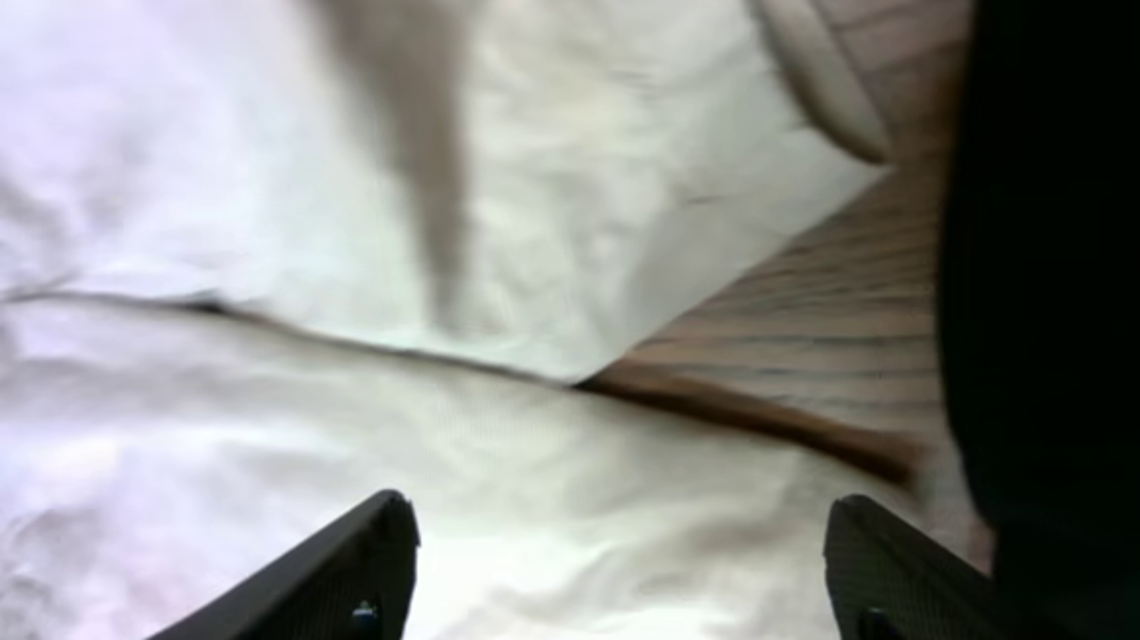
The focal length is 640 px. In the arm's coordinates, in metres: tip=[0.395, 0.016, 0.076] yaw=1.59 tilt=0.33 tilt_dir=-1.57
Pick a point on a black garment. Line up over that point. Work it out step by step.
Black garment: pixel (1097, 290)
Spot straight below the gripper: (723, 307)
Offset right in the image ≈ 0.075 m
Offset up in the image ≈ 0.022 m
Image right, in the arm's axes = (cos(yaw), sin(yaw)) = (cos(1.59), sin(1.59)) = (-0.019, 1.000)
Image up, in the arm's axes = (-sin(yaw), cos(yaw)) = (-1.000, -0.019)
Move = offset right × image right + offset up × image up = 0.075 × (-0.019, 1.000) + 0.022 × (-1.000, -0.019) = (-0.023, 0.075) m
Target = tip + move = (0.395, 0.016) + (-0.023, 0.075) = (0.372, 0.091) m
Distance to move = √((-0.023)² + 0.075²) = 0.078 m
Lined up before moving (within 0.02 m)? 0.078 ≥ 0.02, so no
